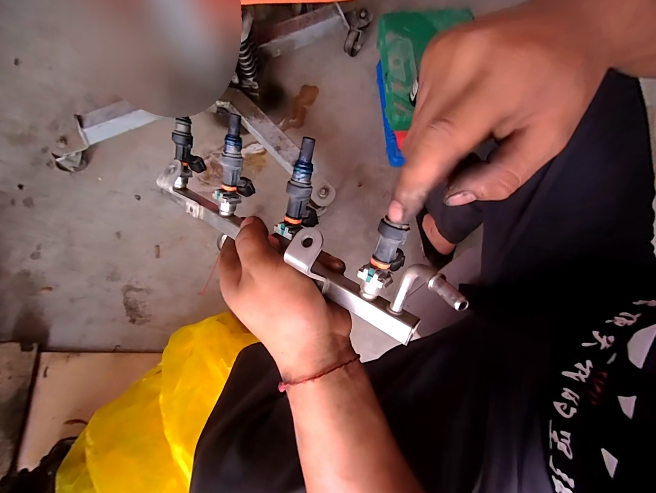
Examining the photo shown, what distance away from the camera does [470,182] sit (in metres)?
0.160

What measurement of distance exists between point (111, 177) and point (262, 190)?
42.9 cm

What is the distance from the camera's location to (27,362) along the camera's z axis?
703mm

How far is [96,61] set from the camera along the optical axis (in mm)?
964

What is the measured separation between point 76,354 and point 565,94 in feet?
3.308

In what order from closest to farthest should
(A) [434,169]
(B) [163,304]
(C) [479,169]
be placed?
(A) [434,169]
(C) [479,169]
(B) [163,304]

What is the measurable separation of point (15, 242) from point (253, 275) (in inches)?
39.46

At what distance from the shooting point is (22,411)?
0.671 m

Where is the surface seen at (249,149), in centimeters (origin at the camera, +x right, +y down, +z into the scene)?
(-23.0, -28.6, 85.0)

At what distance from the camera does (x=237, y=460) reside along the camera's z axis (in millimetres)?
229

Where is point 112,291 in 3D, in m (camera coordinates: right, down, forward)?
(-0.566, 0.118, 0.759)

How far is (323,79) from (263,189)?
41.4 centimetres

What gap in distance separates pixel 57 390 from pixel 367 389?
0.865 meters

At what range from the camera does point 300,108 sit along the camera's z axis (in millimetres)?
882

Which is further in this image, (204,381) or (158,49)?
(158,49)

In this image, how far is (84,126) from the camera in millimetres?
710

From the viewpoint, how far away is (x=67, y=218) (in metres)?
0.802

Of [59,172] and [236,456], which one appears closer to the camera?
[236,456]

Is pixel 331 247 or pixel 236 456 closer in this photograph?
pixel 236 456

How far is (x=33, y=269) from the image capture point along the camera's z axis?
0.780 m

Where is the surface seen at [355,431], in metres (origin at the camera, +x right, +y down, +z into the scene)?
(0.018, 0.117, 0.183)

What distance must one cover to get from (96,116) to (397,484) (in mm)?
928

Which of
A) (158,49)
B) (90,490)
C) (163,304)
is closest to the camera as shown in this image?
(90,490)
